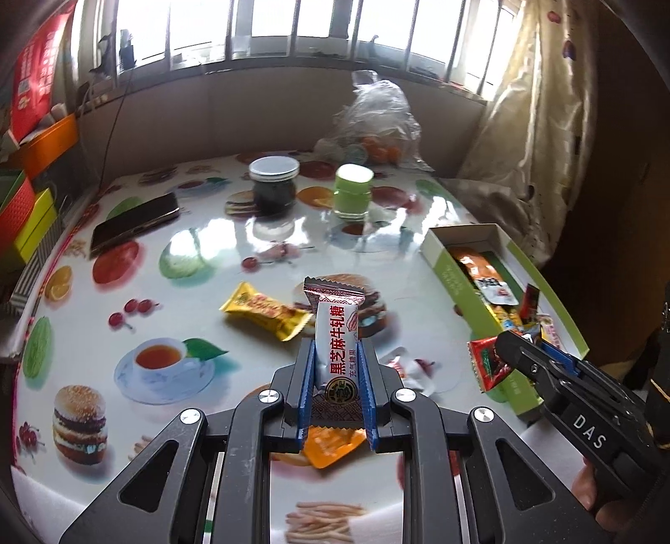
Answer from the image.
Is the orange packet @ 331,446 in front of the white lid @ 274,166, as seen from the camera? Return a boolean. True
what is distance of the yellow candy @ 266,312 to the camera 21.9 cm or so.
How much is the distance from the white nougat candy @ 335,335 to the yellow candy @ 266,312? Around 12.0 cm, point to point.
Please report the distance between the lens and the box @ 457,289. That's 26.8 cm.
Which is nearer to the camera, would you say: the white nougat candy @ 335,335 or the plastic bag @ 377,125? The white nougat candy sits closer.
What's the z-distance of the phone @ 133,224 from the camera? 29.5 cm from the camera.
